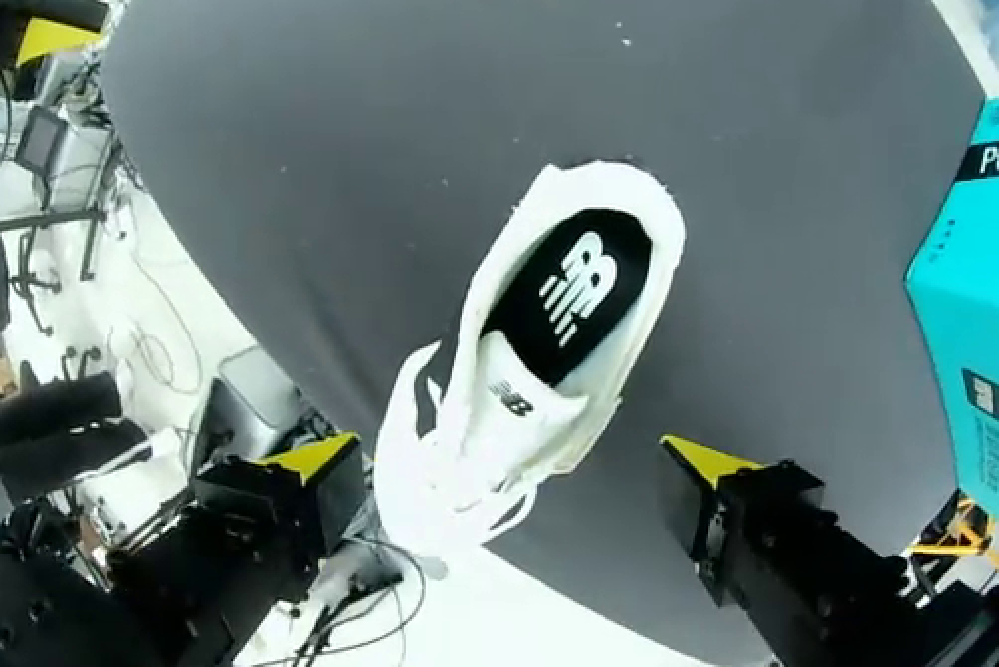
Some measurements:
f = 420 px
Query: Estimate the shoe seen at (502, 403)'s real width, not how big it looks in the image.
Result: 8.4 cm wide.
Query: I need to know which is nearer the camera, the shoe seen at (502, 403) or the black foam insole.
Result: The shoe, it seems.
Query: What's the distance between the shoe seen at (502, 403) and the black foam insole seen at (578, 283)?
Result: Approximately 7.7 cm.
